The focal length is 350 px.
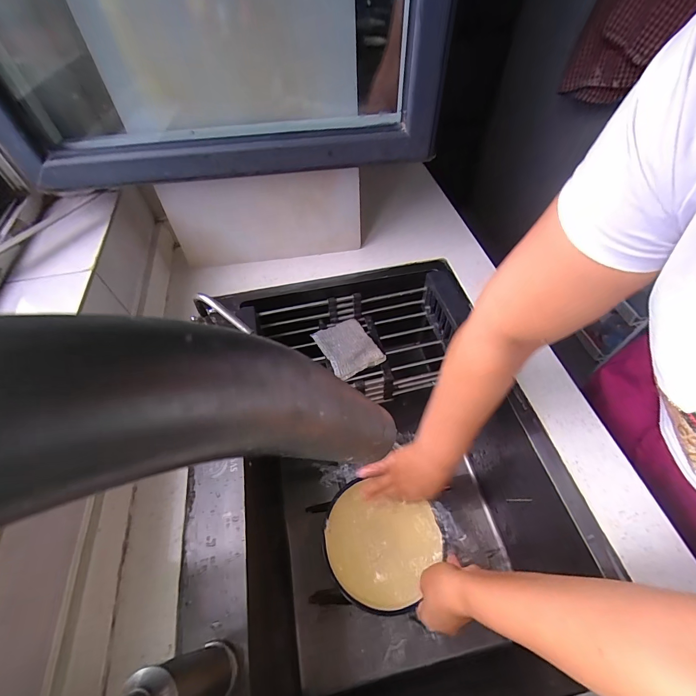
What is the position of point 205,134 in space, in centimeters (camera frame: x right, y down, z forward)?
(-19.0, -28.5, 46.3)

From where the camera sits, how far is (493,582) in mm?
358

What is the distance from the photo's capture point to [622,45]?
3.044 feet

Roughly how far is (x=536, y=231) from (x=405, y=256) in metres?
0.368

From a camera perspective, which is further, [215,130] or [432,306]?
[432,306]

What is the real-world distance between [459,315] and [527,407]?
17.5 cm

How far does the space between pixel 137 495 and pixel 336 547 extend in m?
0.271

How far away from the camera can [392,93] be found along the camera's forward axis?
0.918m

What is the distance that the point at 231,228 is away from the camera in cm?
58.9

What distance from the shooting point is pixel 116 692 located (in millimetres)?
304

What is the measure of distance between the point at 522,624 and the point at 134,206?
0.805 m

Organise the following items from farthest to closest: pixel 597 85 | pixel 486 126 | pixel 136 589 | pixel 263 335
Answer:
1. pixel 486 126
2. pixel 597 85
3. pixel 263 335
4. pixel 136 589

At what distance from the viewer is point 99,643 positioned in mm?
322

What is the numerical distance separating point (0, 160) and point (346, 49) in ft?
2.626

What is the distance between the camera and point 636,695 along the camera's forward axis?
0.231 meters

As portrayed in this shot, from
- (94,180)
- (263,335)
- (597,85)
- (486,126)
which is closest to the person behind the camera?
(94,180)

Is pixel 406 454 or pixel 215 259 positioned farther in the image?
pixel 215 259

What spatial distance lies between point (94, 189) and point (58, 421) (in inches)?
12.55

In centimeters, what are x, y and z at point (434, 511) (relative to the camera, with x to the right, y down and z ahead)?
(12.8, 24.3, 51.5)

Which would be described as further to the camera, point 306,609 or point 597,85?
point 597,85

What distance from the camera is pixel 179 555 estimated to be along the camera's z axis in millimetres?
382

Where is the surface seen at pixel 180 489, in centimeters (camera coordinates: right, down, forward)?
(-20.3, 17.0, 41.9)

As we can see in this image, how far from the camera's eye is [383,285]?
25.23 inches
